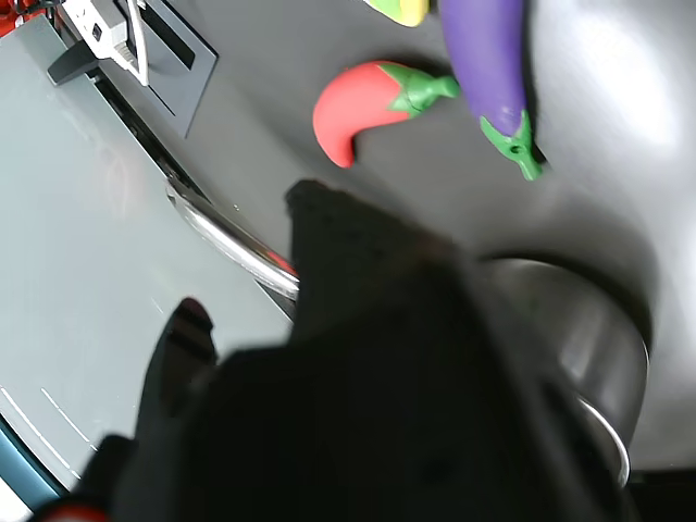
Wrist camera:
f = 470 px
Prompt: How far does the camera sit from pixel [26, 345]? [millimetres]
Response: 456 mm, roughly.

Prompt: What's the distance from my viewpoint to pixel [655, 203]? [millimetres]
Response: Approximately 218 mm.

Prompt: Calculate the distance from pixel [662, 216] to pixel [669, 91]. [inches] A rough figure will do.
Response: It comes to 3 in.

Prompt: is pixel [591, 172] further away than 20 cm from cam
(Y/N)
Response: Y

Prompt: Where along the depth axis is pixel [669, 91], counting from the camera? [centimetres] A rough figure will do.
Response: It's roughly 17 cm from the lens.

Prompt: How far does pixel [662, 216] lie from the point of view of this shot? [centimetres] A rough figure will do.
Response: It's 22 cm away.

